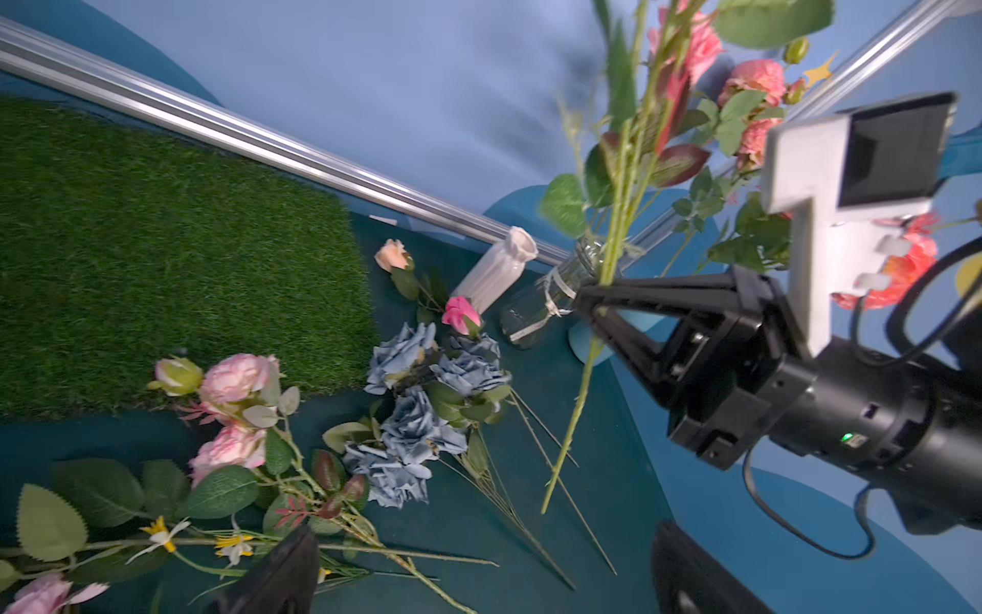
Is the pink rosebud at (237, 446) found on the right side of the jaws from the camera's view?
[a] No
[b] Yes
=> [a]
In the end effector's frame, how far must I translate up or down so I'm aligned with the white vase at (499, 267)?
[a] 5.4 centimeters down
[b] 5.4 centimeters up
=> [a]
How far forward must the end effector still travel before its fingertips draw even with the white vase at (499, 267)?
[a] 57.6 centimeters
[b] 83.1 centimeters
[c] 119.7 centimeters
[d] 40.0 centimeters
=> [d]
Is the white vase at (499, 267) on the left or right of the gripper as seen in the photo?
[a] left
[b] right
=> [b]
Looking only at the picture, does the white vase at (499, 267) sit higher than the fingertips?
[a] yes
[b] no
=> [a]
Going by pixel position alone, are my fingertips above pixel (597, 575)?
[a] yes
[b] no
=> [a]
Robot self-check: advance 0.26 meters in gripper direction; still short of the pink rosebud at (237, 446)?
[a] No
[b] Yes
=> [a]
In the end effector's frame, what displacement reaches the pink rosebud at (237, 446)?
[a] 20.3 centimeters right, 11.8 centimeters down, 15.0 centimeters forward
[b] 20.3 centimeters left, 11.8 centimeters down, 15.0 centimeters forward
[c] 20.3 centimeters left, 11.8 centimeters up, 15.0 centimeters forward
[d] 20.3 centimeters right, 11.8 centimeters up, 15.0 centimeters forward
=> [b]
